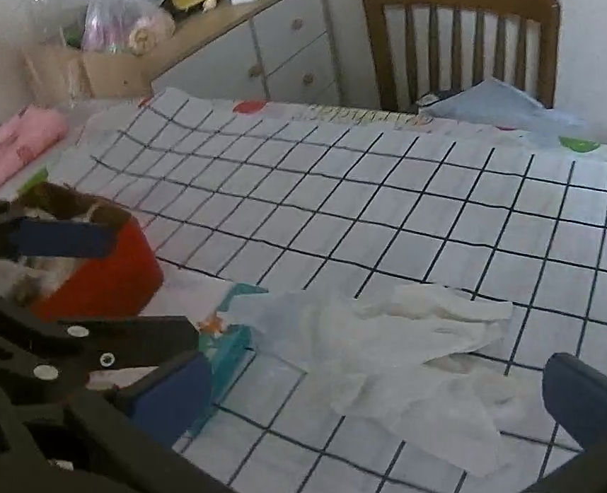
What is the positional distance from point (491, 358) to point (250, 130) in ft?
1.279

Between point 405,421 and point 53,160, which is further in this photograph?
point 53,160

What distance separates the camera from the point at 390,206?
43.1 cm

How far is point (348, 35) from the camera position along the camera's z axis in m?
1.223

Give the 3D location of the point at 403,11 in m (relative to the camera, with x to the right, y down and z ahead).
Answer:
(0.210, -0.521, 1.073)

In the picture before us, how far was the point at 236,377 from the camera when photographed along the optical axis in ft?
1.091

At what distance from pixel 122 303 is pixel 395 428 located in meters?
0.228

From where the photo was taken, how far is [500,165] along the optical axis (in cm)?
44.1

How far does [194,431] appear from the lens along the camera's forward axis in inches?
11.93

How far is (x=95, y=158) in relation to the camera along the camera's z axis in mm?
604

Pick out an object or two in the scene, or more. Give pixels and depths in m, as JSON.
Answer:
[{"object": "wooden chair", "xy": [463, 35], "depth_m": 1.038}, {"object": "red box", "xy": [109, 276], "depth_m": 0.374}]

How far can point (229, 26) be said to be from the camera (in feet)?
2.994

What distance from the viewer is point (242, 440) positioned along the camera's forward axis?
0.971 ft

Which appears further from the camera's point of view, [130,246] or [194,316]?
[130,246]

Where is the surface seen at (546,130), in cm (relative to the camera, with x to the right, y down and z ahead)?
(43.1, -20.9, 85.8)

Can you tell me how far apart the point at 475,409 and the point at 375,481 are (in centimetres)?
6.7

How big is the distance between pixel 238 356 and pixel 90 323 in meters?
0.176

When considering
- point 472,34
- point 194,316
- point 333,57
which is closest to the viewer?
point 194,316
